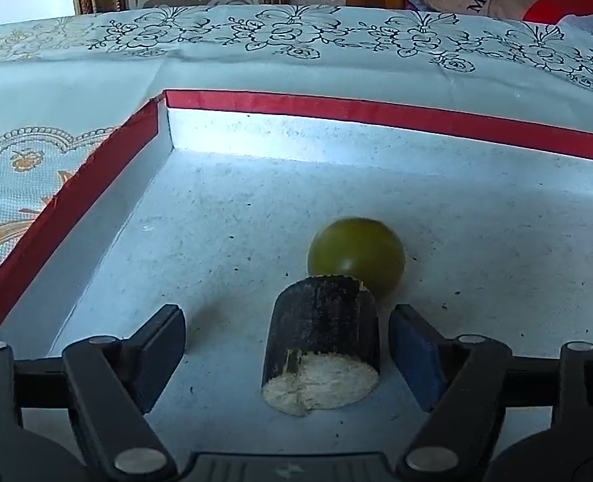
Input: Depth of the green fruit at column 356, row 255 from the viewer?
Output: 16 cm
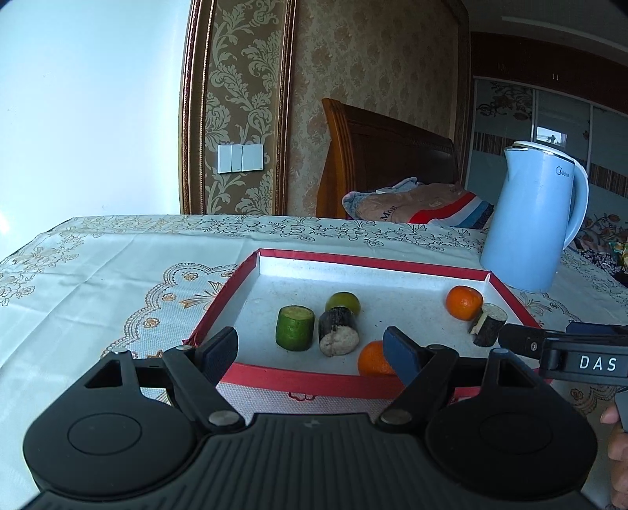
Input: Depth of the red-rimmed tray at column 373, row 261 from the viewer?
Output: 35 cm
